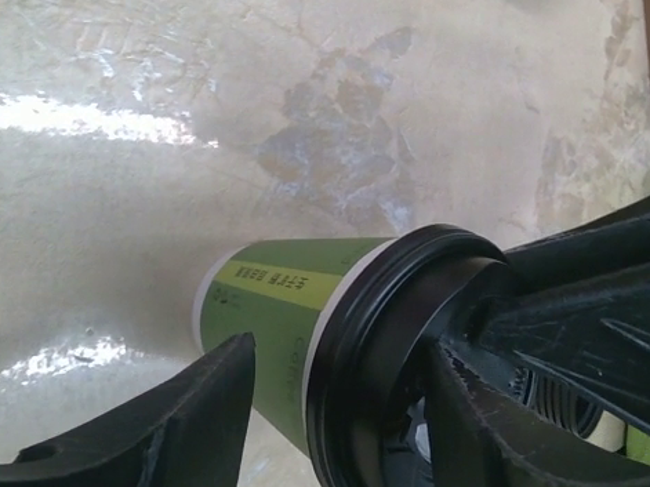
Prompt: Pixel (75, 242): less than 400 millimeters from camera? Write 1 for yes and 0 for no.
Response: 1

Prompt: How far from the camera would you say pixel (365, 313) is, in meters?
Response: 0.138 meters

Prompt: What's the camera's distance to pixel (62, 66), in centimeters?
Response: 19.0 centimeters

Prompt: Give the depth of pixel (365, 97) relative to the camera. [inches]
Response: 10.7 inches

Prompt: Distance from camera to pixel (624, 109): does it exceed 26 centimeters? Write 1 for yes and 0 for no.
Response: 1

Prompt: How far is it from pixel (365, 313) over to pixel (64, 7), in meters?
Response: 0.147 meters

